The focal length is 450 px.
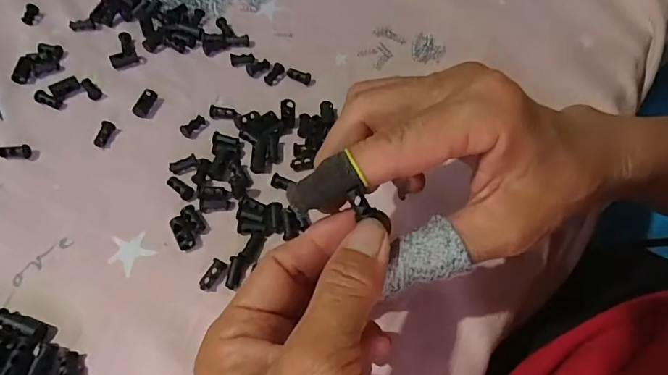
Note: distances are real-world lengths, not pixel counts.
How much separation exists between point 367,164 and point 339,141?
0.92 inches

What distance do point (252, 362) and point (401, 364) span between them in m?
0.088

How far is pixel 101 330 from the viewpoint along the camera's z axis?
223 millimetres

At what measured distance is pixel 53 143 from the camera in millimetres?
281

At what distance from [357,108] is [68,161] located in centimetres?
19.2

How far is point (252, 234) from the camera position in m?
0.250

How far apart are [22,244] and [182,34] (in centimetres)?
17.6

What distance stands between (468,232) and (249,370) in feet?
0.323

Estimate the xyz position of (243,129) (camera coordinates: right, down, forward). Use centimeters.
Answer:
(-5.8, -3.7, 29.0)

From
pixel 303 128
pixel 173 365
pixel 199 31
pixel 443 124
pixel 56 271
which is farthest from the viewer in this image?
pixel 199 31

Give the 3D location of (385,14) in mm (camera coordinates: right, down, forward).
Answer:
(40, -136, 357)

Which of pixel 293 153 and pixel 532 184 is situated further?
pixel 293 153

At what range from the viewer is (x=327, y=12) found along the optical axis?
359 millimetres

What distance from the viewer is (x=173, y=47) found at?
329 mm

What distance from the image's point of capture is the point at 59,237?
9.82 inches

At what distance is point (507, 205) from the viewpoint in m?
0.184

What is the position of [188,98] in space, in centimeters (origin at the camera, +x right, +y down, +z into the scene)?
(-9.9, -6.1, 30.9)

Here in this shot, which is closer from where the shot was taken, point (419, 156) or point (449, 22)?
point (419, 156)

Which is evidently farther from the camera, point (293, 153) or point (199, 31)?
point (199, 31)

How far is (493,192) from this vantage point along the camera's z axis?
7.35 inches

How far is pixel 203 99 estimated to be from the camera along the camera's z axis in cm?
30.8

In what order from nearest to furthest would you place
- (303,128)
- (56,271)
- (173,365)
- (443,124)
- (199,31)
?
(443,124) → (173,365) → (56,271) → (303,128) → (199,31)
